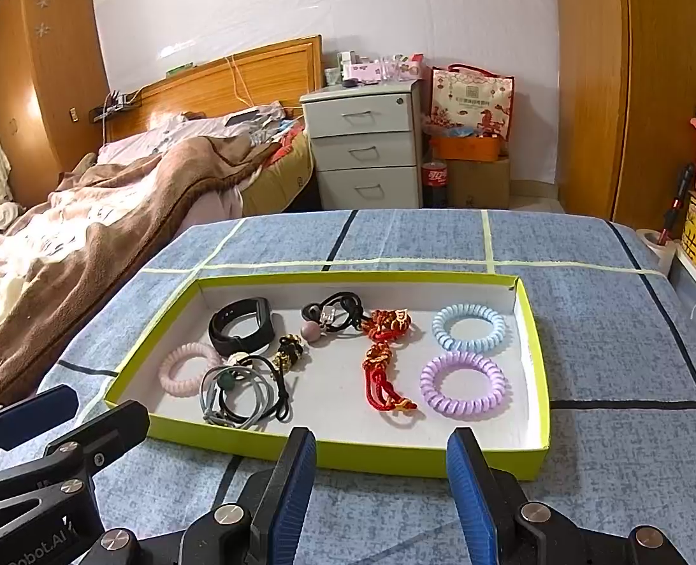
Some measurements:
distant one of the spot at (x=71, y=261), the spot at (x=164, y=173): the spot at (x=164, y=173)
the spot at (x=71, y=261) to the spot at (x=373, y=487) straight line: 32.9 inches
point-to-point distance the spot at (x=598, y=157)–the spot at (x=215, y=446): 48.4 inches
